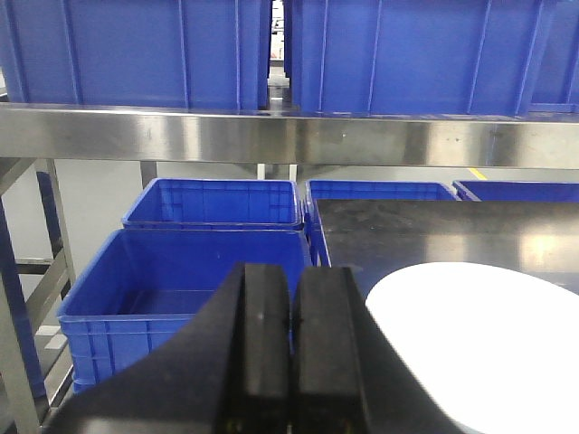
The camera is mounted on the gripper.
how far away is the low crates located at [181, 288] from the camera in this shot I'd estimate 1.043 meters.
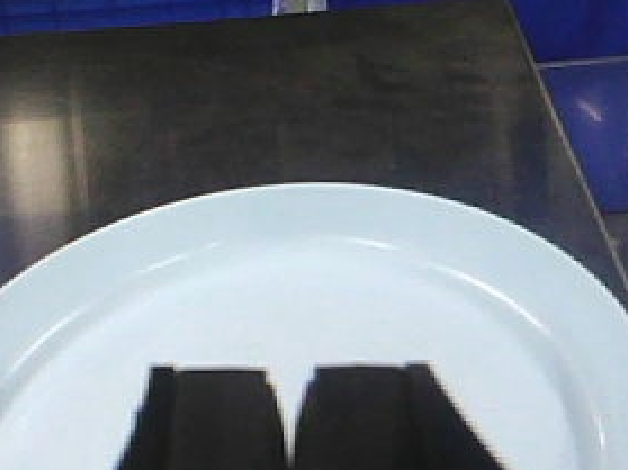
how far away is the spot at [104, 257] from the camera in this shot I'd estimate 0.343 meters.
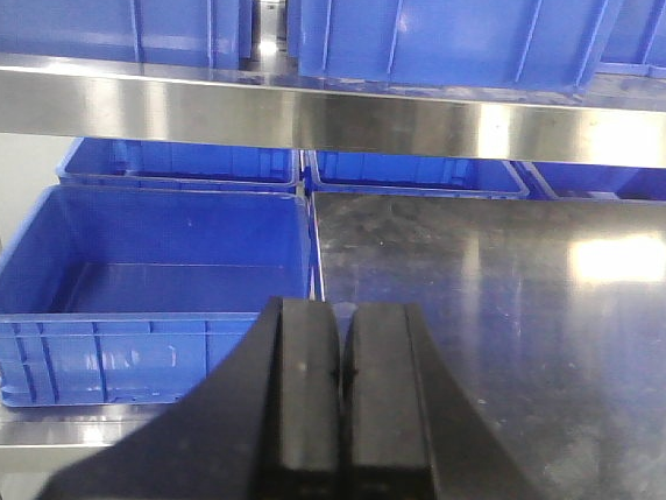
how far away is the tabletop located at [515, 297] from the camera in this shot I'd estimate 0.448 meters.
